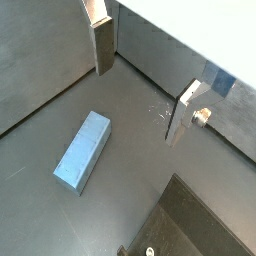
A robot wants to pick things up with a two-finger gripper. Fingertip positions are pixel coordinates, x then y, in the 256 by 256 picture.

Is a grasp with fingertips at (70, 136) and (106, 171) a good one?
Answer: Yes

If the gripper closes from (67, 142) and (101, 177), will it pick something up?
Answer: Yes

